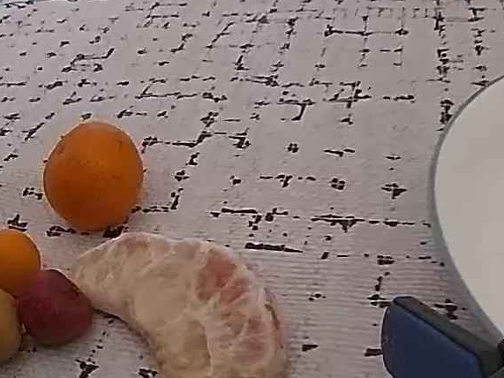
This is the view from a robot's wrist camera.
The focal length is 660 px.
**Question:** Would the small orange fruit at pixel (94, 174) be too wide for fingers opened to 6 centimeters? True or false?
**Answer:** false

**Question:** Which direction must the small orange fruit at pixel (94, 174) be moved, horizontally, to be centred in the photograph?
**Answer:** right

